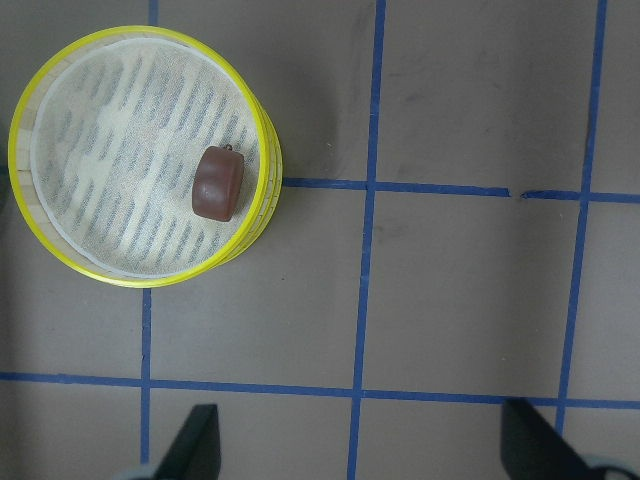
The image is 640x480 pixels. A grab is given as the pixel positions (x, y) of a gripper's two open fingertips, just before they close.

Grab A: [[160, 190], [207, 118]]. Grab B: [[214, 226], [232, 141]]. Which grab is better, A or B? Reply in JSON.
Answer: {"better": "B", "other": "misses"}

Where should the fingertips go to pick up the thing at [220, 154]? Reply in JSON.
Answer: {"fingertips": [[196, 218], [247, 149]]}

